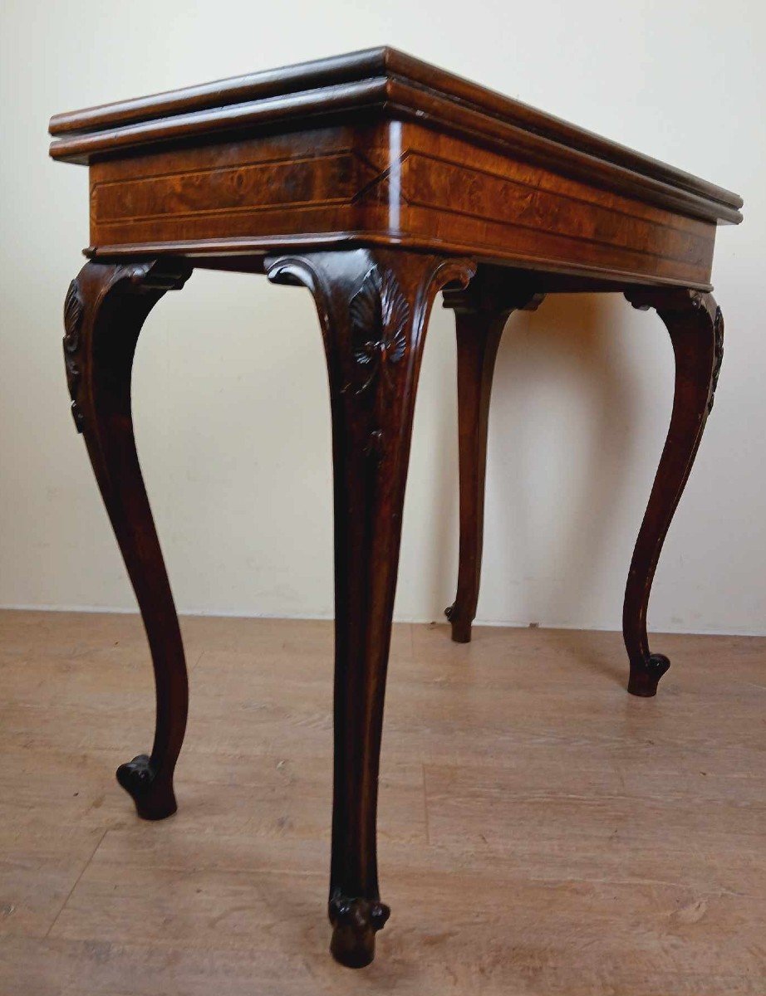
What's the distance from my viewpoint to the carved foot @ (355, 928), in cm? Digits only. 103
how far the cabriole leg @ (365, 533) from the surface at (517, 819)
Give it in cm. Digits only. 44
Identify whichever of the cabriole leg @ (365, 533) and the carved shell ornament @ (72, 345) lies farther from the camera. carved shell ornament
